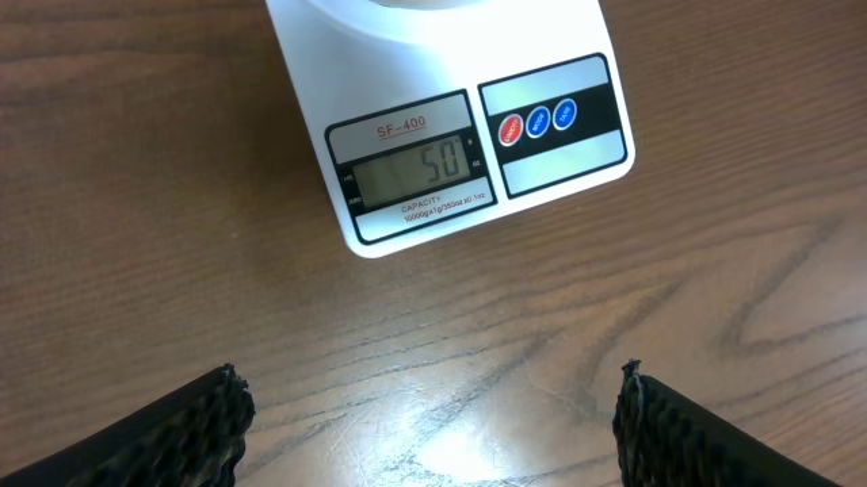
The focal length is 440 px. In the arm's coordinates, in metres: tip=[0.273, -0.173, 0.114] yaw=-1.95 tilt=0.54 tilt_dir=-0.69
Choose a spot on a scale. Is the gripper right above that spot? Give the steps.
Scale: pixel (447, 149)
Spot straight below the gripper: (390, 326)
Gap right in the picture ≈ 0.023 m
Gap up in the picture ≈ 0.083 m
Picture right, in the arm's axes = (cos(yaw), sin(yaw)) = (cos(-1.95), sin(-1.95)) = (-0.370, -0.929)
Picture up, in the arm's axes = (-sin(yaw), cos(yaw)) = (0.929, -0.370)
Move = gap right × picture right + gap up × picture up = 0.023 × (-0.370, -0.929) + 0.083 × (0.929, -0.370) = (0.069, -0.052) m
New position = tip + move = (0.273, -0.173) + (0.069, -0.052) = (0.342, -0.225) m
Length of the move = √(0.069² + (-0.052)²) = 0.086 m
Lined up (within 0.02 m)? 0.086 ≥ 0.02, so no
